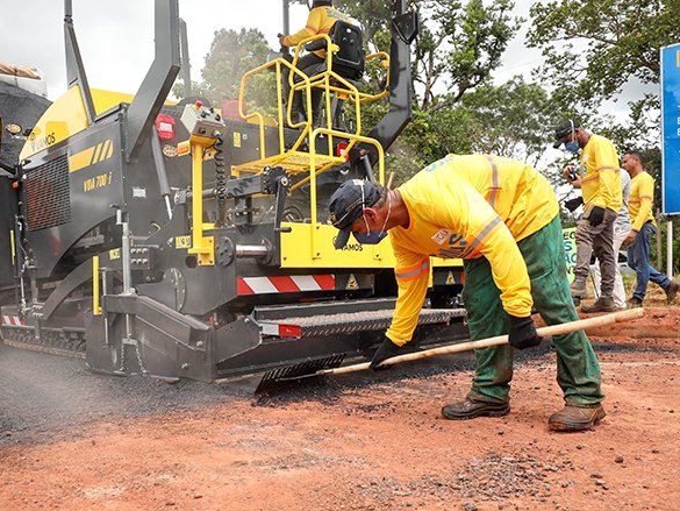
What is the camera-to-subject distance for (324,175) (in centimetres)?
488

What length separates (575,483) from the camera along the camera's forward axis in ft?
7.86

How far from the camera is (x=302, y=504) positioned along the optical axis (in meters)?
2.17

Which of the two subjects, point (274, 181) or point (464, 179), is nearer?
point (464, 179)

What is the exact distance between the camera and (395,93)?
210 inches

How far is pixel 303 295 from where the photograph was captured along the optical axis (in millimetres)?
4530

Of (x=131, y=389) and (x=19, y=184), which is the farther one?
(x=19, y=184)

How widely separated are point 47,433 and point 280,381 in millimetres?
1560

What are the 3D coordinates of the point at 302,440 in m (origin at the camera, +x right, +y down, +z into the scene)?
(-0.19, 0.91, 3.02)

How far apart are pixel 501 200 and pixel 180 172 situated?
255cm

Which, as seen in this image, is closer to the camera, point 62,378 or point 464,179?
point 464,179

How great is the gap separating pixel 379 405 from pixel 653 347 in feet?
11.6

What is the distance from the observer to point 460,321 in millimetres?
5330

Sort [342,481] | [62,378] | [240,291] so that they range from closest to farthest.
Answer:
[342,481]
[240,291]
[62,378]

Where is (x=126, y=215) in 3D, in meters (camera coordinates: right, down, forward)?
(-1.60, -0.28, 4.70)

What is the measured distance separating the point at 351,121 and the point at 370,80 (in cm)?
935

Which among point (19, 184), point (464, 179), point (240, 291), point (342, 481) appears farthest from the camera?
point (19, 184)

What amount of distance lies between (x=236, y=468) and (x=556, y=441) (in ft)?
4.92

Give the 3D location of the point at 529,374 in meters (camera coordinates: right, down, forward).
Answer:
(1.38, 0.89, 4.70)

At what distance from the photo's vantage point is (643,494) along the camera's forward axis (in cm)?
227

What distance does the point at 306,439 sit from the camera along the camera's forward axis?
9.97 feet

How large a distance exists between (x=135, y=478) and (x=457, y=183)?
79.3 inches

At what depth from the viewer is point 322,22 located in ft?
16.7
